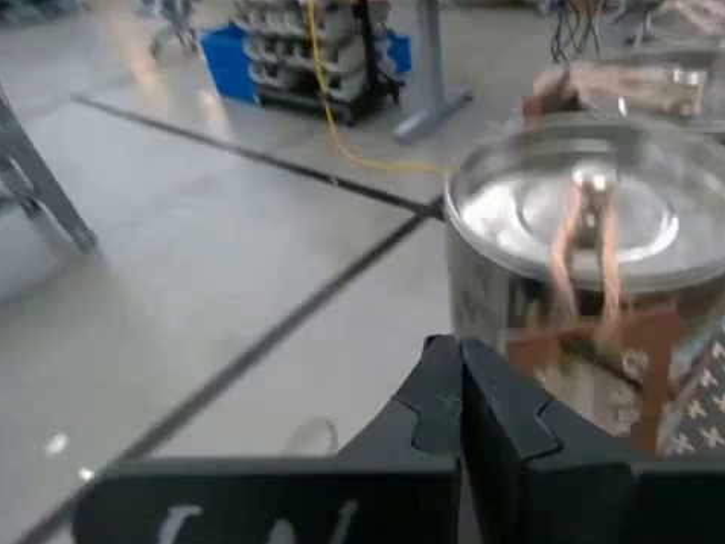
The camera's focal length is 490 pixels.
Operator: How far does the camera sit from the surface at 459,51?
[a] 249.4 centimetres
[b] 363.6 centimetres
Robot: [b] 363.6 centimetres
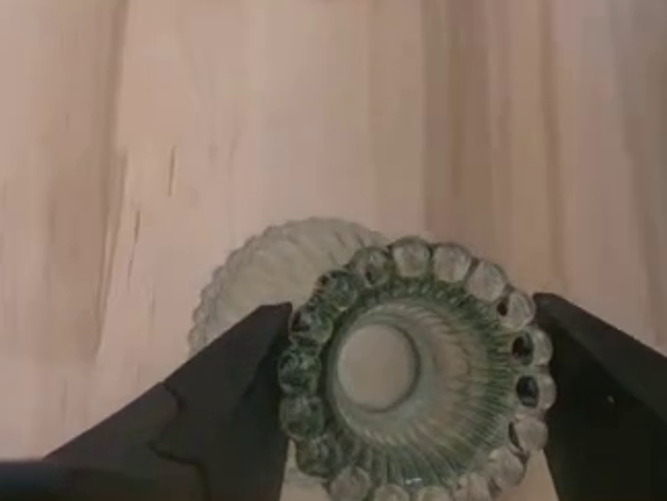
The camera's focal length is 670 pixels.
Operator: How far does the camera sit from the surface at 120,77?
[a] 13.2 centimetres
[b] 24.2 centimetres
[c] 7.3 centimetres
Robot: [b] 24.2 centimetres
